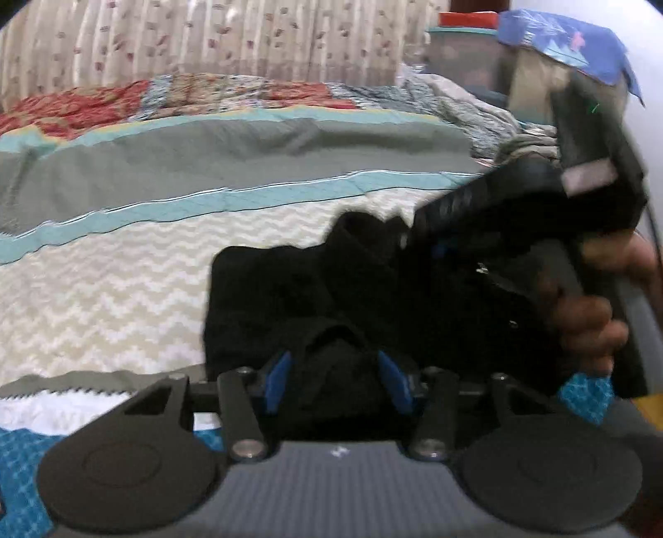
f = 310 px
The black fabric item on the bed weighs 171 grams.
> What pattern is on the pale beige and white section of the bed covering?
It has a zigzag chevron pattern.
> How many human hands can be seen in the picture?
One hand.
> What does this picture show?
A gripper with blue-tipped fingers is in front of a dark piece of fabric on a bed with a striped and chevron cover, while a person's hand holds a black and grey device at the right.
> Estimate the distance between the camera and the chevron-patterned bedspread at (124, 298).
26.0 centimetres.
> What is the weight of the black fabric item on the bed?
The black fabric item weighs 171 grams.
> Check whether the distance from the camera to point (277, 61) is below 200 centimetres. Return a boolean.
True
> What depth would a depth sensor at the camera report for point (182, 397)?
7.7 centimetres.
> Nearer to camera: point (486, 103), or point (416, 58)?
Point (486, 103).
